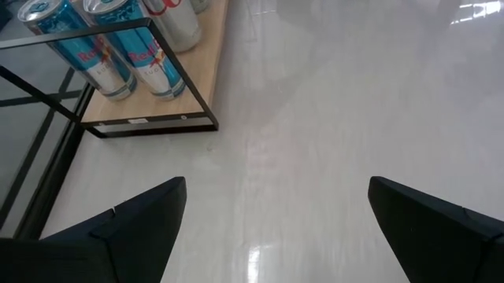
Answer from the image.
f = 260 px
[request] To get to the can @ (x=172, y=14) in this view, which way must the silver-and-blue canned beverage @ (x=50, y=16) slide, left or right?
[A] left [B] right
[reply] B
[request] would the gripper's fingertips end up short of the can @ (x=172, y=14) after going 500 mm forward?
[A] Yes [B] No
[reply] B
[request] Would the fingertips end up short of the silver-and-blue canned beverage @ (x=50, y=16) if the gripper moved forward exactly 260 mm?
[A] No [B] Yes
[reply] A
